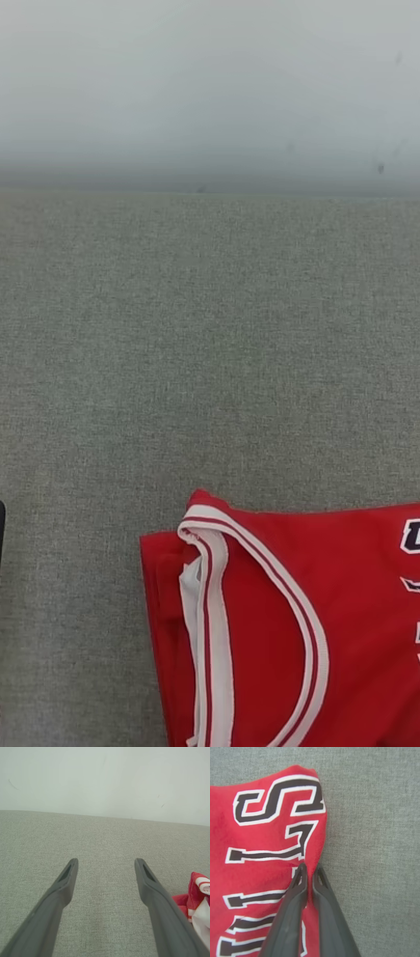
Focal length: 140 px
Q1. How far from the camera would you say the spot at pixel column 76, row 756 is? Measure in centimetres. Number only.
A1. 43.5

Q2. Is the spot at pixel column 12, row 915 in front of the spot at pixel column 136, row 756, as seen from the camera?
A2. Yes.

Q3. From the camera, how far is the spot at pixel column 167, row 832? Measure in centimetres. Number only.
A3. 38.0

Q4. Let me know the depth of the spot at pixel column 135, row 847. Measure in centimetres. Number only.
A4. 29.5

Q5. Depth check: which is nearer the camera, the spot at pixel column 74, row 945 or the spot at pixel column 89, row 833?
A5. spot at pixel column 74, row 945

